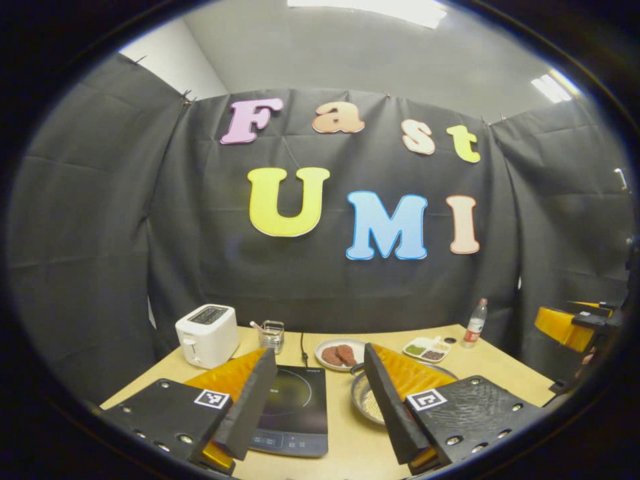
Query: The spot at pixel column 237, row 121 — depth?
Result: In this image, the depth of the spot at pixel column 237, row 121 is roughly 87.8 cm.
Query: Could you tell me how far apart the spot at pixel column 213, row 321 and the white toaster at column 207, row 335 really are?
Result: The 3D distance between the spot at pixel column 213, row 321 and the white toaster at column 207, row 335 comes to 7.1 cm.
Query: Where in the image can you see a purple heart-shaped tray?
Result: This image doesn't seem to have a purple heart-shaped tray in it.
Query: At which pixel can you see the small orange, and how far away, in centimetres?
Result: I don't see the small orange anywhere in the frame.
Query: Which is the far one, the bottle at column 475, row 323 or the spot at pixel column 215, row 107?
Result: For the bottle at column 475, row 323 versus the spot at pixel column 215, row 107, the deeper object is the spot at pixel column 215, row 107.
